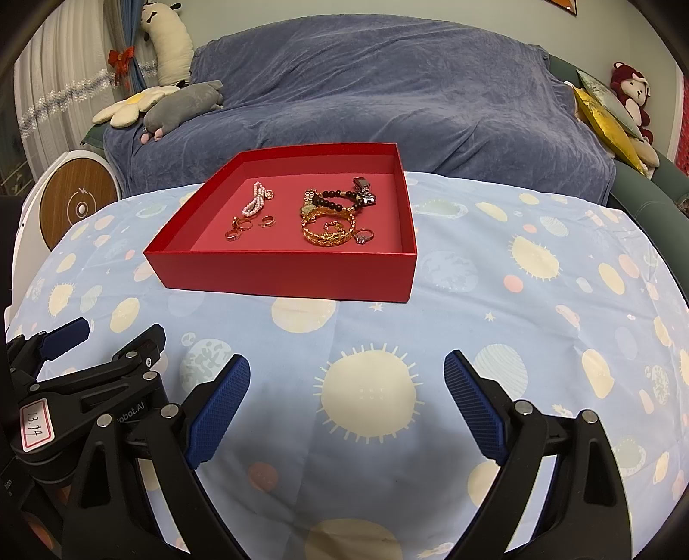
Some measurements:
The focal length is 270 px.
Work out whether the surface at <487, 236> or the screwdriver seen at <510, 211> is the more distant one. No screwdriver in view, so I can't say.
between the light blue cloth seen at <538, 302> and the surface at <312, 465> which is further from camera The light blue cloth seen at <538, 302> is further away.
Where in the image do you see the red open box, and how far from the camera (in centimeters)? <284, 272>, 19 cm
